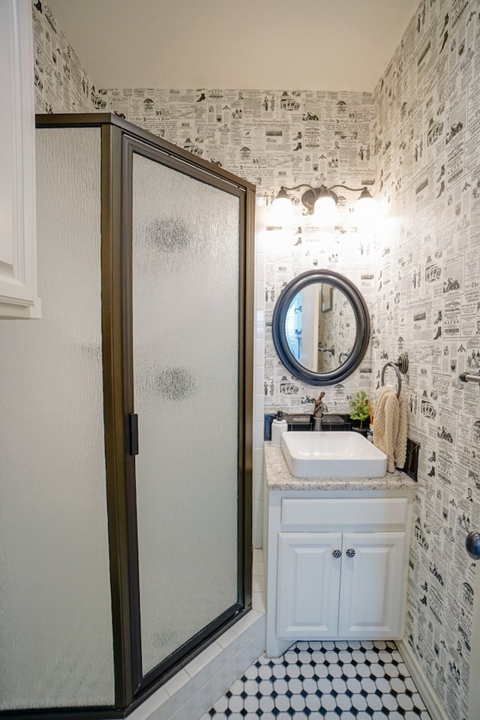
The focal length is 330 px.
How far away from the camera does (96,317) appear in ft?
3.30

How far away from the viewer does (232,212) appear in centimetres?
138

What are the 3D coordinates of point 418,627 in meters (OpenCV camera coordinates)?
(0.75, 1.12, 1.36)

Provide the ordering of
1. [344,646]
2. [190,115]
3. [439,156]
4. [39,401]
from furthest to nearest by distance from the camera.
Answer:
[190,115], [344,646], [439,156], [39,401]

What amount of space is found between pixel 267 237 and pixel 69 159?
1.14 metres

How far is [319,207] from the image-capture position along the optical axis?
1780mm

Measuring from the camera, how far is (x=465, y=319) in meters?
1.09

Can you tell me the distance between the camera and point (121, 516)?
1.07 meters

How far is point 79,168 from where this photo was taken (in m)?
0.98

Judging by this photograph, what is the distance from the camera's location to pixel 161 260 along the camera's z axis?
115 centimetres

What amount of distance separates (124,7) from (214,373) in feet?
5.27

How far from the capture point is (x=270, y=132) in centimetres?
186

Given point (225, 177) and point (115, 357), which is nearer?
point (115, 357)

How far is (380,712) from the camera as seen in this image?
4.13 ft

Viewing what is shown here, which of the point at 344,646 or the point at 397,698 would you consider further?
the point at 344,646

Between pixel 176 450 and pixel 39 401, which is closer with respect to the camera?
pixel 39 401

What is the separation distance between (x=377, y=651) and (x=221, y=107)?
2.91 m

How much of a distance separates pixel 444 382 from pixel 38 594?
158cm

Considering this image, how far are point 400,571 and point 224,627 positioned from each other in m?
0.80

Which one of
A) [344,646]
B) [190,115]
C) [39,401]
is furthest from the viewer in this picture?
[190,115]

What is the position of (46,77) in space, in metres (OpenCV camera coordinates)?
(-0.84, -1.23, 1.42)

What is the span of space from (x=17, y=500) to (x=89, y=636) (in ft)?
1.73

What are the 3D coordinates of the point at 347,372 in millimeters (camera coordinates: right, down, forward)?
(638, 76, 1932)
